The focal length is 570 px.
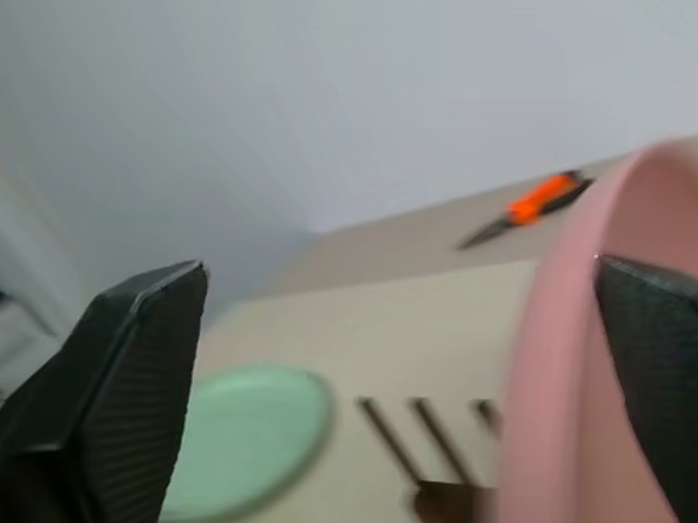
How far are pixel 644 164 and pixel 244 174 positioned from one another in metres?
0.886

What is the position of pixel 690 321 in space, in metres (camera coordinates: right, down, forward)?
(0.044, 0.008, 0.073)

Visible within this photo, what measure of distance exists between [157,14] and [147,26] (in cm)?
3.5

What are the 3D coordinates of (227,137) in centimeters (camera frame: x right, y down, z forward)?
(-20.3, -20.9, 94.1)

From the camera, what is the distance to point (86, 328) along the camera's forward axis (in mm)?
70

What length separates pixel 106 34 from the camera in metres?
0.943

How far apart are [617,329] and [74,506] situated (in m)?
0.081

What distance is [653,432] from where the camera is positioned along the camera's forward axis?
3.27 inches

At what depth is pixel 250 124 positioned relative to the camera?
2.944ft

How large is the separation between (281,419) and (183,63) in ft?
2.058

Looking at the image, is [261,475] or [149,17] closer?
[261,475]

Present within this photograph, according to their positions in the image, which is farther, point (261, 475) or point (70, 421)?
point (261, 475)

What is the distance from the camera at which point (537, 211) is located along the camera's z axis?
60.8 cm

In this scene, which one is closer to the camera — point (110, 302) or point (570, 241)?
point (110, 302)

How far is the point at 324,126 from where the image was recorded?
32.66 inches

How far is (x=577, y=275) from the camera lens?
0.339 feet

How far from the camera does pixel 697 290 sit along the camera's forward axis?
0.247 ft

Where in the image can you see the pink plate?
[580, 386]
